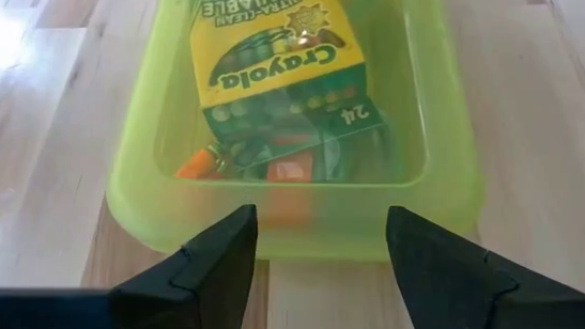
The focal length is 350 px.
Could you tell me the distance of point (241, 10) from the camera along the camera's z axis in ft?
0.521

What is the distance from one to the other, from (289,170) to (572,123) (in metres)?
0.153

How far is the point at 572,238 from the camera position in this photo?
0.151m

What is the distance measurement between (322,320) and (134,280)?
100 millimetres

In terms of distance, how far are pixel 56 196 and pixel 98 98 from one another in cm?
6.1

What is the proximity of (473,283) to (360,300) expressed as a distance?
8.9 centimetres

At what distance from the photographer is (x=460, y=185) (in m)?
0.139

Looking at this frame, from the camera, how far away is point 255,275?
15.3cm

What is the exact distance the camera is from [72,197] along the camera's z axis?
17.5cm

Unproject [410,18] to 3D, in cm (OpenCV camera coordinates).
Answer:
(6.3, -7.9, 18.5)

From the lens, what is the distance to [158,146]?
0.152 metres

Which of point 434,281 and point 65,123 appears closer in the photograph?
point 434,281

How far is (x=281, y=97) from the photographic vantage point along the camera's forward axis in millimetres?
147

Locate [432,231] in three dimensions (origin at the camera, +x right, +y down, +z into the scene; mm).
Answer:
(35, 17, 85)

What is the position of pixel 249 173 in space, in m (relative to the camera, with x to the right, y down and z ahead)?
(-0.019, 0.004, 0.153)

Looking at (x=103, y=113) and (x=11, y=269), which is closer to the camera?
(x=11, y=269)

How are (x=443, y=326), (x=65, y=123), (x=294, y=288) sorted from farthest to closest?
(x=65, y=123) → (x=294, y=288) → (x=443, y=326)

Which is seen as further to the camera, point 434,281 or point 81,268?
point 81,268

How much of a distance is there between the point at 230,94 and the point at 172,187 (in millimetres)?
46

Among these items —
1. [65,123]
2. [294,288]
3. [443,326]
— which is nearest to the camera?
[443,326]

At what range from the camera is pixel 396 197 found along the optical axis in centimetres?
13.7

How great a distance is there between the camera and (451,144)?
0.147 meters
